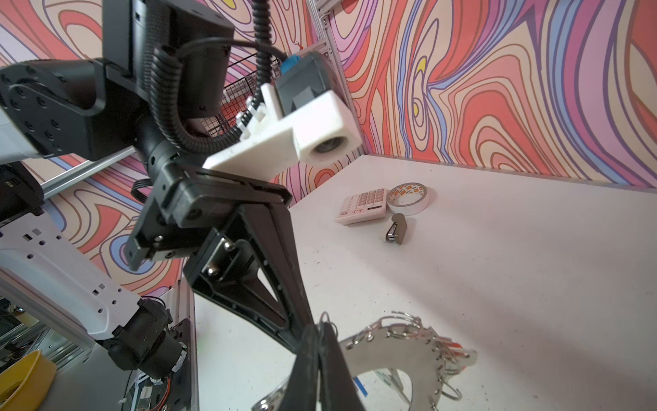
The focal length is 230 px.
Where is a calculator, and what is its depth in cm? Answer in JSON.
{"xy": [362, 206], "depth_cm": 56.3}
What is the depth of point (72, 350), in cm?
63.9
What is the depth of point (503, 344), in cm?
27.1
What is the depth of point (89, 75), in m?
0.16
